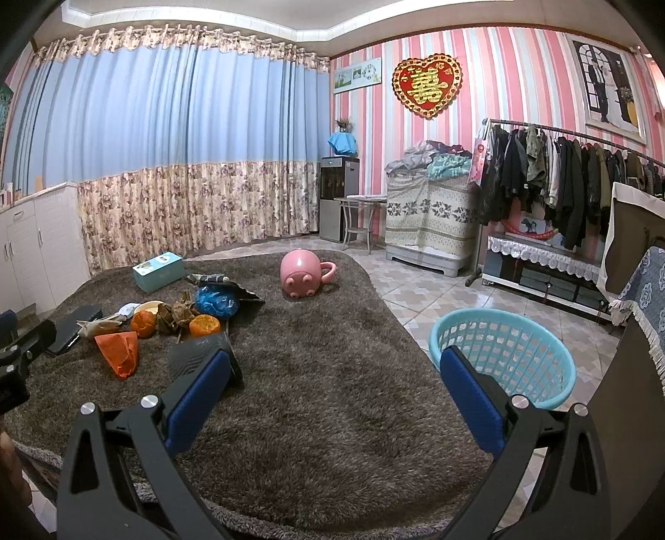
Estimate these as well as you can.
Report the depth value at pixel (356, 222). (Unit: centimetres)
294 centimetres.
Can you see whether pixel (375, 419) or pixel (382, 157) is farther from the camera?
Pixel (382, 157).
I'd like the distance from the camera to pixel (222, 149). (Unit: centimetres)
224 centimetres.
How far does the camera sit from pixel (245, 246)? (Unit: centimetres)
276 centimetres.
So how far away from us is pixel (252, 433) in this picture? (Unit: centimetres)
19 centimetres.
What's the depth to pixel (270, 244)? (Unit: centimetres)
284 centimetres.
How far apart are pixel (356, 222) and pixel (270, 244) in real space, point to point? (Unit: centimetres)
102 centimetres.
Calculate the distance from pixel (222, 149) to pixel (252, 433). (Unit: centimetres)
271 centimetres.
